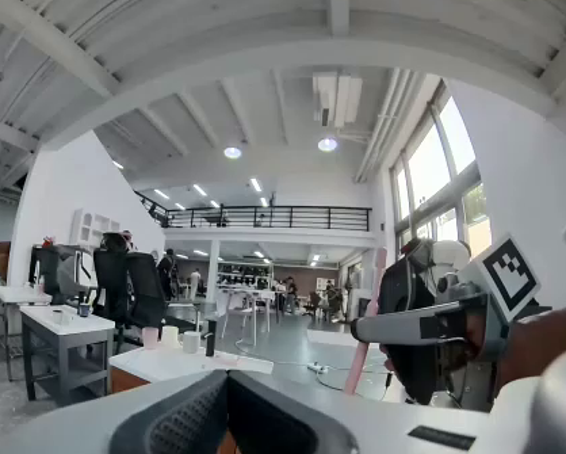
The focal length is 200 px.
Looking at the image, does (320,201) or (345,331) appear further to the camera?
(320,201)

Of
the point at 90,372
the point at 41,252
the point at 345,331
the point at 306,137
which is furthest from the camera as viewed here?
the point at 306,137

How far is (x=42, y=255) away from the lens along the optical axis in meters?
1.337

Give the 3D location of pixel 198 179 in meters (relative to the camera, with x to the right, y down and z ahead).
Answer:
(-2.787, -1.707, 6.618)

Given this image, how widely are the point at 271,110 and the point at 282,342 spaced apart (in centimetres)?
587.0

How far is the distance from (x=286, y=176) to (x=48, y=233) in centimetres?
657.6

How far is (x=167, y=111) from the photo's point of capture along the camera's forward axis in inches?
209.88

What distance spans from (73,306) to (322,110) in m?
5.619

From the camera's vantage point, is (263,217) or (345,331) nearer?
(345,331)

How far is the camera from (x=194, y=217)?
7149mm

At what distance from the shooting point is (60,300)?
50.02 inches

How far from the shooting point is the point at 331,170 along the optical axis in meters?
6.832

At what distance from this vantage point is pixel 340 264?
6.917m

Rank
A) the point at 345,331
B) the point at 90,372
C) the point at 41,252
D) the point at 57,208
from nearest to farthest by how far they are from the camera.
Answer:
the point at 90,372 → the point at 41,252 → the point at 57,208 → the point at 345,331

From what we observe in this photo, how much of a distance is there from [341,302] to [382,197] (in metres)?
3.174

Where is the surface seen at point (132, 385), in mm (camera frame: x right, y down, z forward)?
(-528, 575, 464)

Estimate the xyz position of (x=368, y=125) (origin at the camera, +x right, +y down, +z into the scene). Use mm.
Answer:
(2412, -2790, 5600)

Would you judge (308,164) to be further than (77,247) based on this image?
Yes

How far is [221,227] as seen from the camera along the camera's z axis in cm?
698.7

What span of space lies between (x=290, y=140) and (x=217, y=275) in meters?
5.044

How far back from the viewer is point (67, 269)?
1.509 metres

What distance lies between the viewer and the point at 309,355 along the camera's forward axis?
2.325m

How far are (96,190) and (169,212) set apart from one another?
4387mm
